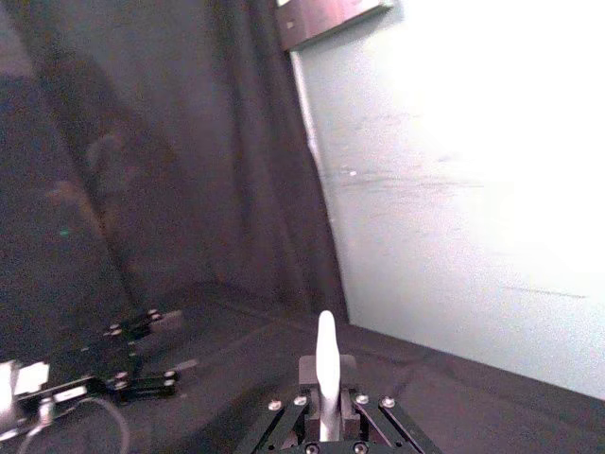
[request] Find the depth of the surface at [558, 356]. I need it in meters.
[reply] Roughly 0.658 m.
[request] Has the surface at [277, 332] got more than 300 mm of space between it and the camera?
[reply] yes
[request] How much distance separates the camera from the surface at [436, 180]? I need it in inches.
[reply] Estimated at 28.2 in.
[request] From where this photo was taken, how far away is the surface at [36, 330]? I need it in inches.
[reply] That's 27.8 in.
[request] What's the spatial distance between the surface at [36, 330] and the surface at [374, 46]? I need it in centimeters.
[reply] Roughly 85.0 cm in a straight line.
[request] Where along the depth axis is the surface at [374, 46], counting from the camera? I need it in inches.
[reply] It's about 28.2 in away.
